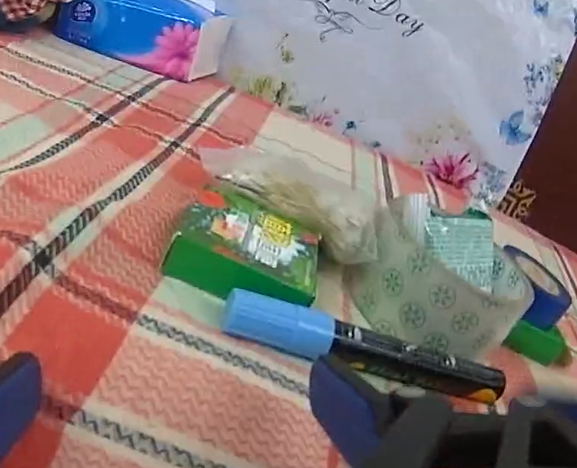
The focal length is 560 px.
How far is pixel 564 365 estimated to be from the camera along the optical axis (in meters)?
0.317

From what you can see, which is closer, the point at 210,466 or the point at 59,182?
the point at 210,466

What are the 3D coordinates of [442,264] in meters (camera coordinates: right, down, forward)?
(0.068, 0.013, 0.236)

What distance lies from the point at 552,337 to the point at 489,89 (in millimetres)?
295

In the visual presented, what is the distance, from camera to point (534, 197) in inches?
21.71

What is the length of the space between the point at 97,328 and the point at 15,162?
4.27 inches

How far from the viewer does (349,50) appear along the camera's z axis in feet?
1.674

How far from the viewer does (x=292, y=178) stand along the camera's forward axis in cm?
29.2

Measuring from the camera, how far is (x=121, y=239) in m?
0.221

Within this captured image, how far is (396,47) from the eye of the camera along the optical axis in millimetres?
505

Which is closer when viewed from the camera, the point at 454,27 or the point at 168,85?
the point at 168,85

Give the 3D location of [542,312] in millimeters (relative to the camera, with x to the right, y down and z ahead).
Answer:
(149, 44, 296)

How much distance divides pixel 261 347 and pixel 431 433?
0.402ft

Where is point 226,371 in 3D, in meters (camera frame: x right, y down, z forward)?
(-0.020, 0.046, 0.182)

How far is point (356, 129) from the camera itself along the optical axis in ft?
1.774

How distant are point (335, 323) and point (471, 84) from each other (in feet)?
1.276

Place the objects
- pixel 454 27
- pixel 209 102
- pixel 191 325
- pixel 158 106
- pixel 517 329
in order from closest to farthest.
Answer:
pixel 191 325 → pixel 517 329 → pixel 158 106 → pixel 209 102 → pixel 454 27

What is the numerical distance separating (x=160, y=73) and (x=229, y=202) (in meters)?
0.237

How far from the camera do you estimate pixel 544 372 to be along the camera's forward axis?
295 millimetres

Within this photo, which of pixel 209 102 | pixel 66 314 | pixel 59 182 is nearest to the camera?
pixel 66 314

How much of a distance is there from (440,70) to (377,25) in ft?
0.243

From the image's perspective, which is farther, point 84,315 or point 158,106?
point 158,106

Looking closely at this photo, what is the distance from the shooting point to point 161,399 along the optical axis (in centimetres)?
15.9
